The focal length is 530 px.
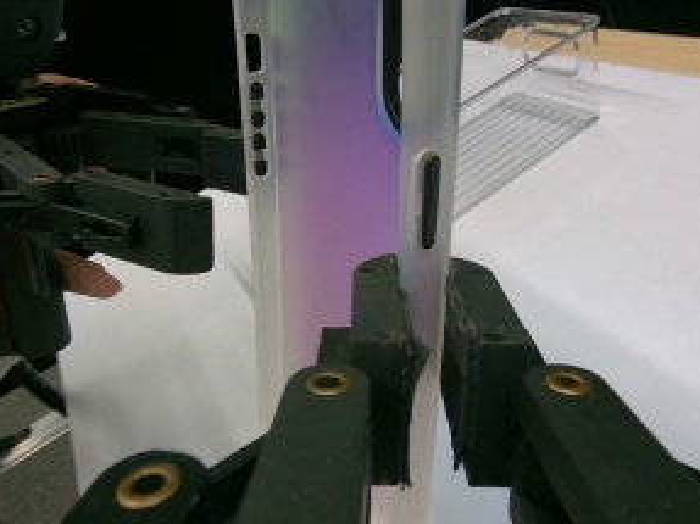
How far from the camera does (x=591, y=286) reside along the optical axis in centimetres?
27.3

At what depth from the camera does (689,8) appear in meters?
1.34

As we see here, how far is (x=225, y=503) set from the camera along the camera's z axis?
0.06m

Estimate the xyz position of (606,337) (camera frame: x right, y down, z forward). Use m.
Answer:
(0.123, 0.036, 0.248)

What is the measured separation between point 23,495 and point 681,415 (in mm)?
1372

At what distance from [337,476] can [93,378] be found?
0.36 meters

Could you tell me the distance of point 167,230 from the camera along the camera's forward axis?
0.14 metres

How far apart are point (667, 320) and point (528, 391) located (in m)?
0.22

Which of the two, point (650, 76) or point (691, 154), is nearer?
point (691, 154)

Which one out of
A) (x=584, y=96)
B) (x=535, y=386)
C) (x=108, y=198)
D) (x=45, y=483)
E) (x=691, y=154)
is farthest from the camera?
(x=45, y=483)

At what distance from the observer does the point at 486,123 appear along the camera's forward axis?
435 millimetres

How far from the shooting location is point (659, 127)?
0.35 m

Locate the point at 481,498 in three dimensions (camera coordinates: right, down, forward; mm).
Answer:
(55, 98, 214)

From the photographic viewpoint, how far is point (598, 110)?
39.2 centimetres

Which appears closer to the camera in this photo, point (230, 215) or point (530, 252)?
point (530, 252)

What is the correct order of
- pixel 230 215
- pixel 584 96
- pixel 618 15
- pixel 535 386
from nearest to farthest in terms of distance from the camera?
pixel 535 386, pixel 584 96, pixel 230 215, pixel 618 15

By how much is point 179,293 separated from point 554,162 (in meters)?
0.29

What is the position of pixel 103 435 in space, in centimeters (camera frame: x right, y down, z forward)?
(-14.6, 10.3, 32.0)

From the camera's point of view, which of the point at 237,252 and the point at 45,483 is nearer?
the point at 237,252

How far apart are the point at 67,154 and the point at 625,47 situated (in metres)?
0.49

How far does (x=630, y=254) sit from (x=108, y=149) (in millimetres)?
258

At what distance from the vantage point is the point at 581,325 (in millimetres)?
258

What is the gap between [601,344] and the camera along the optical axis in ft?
0.81
